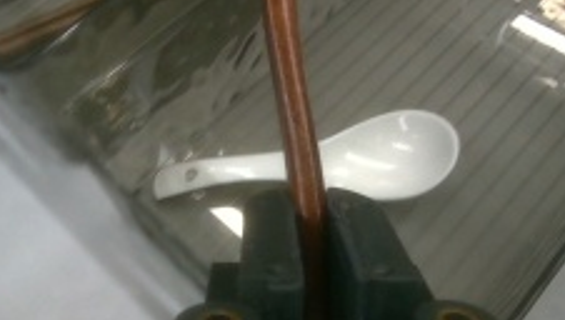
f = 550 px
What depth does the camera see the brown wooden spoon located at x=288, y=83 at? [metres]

0.094

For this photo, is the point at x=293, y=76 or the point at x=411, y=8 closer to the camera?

point at x=293, y=76

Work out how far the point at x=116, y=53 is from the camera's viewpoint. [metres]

0.222

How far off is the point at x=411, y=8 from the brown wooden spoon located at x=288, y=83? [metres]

0.231

